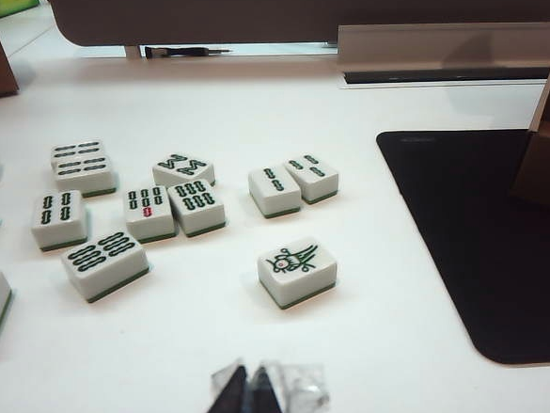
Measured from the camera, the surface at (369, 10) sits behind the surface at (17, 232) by 31.8 cm.
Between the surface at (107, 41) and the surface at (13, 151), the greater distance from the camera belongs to the surface at (107, 41).
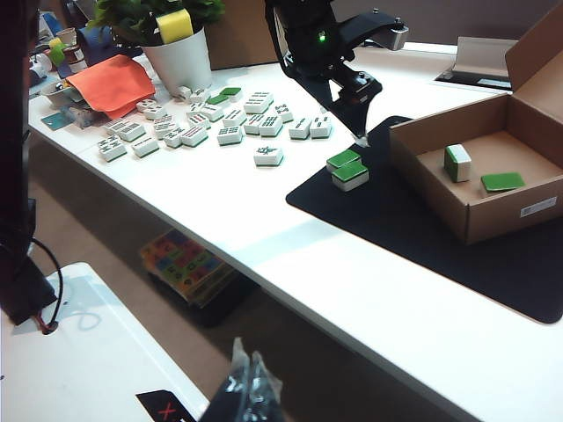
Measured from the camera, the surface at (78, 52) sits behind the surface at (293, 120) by 35.9 cm.
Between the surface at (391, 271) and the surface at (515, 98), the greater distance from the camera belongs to the surface at (515, 98).
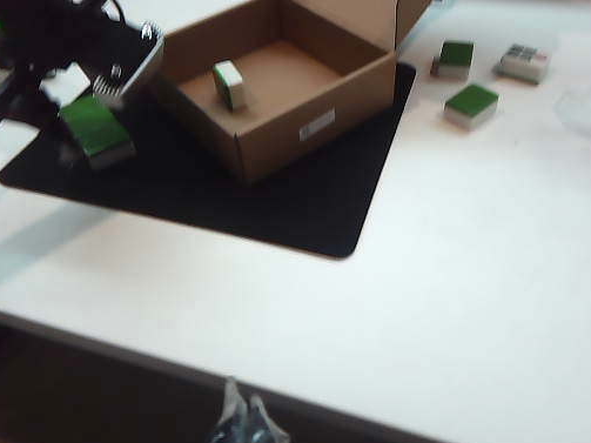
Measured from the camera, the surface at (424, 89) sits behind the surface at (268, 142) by 10.4 cm.
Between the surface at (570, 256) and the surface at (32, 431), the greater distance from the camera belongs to the surface at (32, 431).
